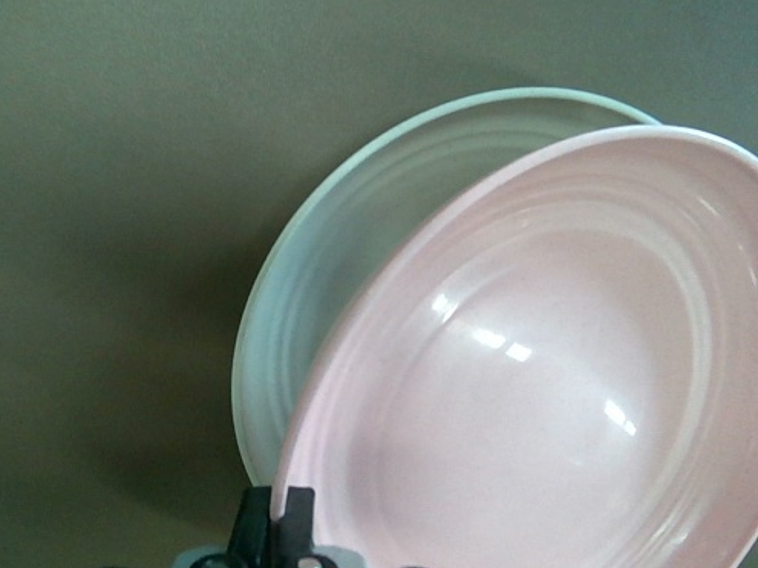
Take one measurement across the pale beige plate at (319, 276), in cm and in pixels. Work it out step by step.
Real size ≈ 15.5 cm
Opposite edges: (231, 391), (561, 89)
Size in pixels = √((561 − 231)² + (391 − 89)²) = 447 px
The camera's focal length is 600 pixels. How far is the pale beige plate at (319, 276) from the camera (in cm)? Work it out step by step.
Depth = focal length × real size / size in pixels = 600 × 15.5 / 447 = 20.8 cm
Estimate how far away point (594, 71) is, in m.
0.211
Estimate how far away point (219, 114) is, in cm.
19.2
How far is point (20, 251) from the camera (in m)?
0.194
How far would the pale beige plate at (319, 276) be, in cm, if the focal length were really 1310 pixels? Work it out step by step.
Depth = focal length × real size / size in pixels = 1310 × 15.5 / 447 = 45.4 cm
